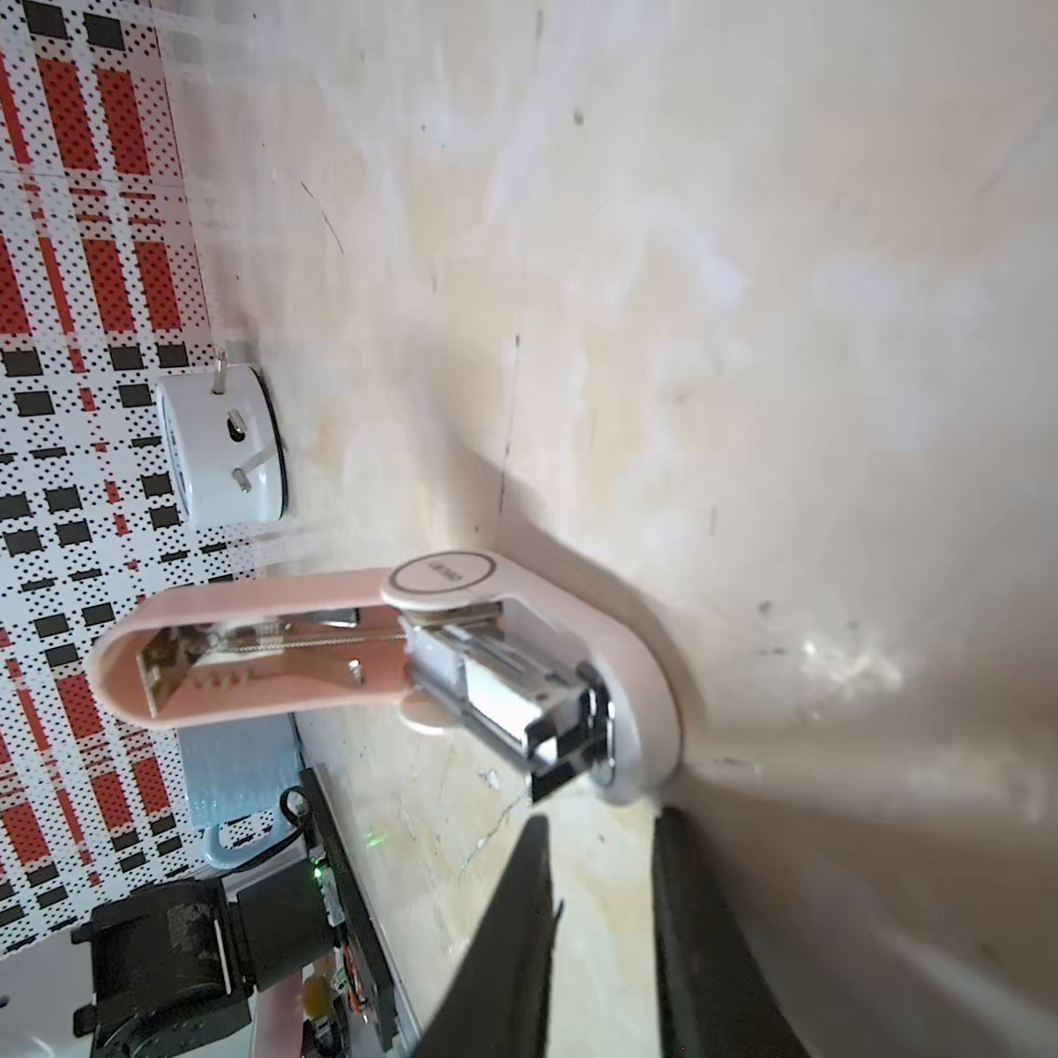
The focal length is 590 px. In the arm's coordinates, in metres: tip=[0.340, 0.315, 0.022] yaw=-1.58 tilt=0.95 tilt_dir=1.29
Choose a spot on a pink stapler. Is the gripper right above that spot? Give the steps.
Pink stapler: at (454, 637)
Spot straight below the gripper: (649, 820)
Error right in the image: about -0.031 m
Error up in the image: about 0.027 m
Image right, in the arm's axes = (cos(yaw), sin(yaw)) = (cos(-1.58), sin(-1.58)) = (-0.009, -1.000)
Image up, in the arm's axes = (-sin(yaw), cos(yaw)) = (1.000, -0.009)
Move = error right * image right + error up * image up = -0.031 * (-0.009, -1.000) + 0.027 * (1.000, -0.009) = (0.027, 0.031) m
Target = tip + move = (0.340, 0.315) + (0.027, 0.031) = (0.367, 0.346) m
Distance to move = sqrt(0.027^2 + 0.031^2) = 0.041 m
Lined up (within 0.02 m)? 0.041 >= 0.02, so no
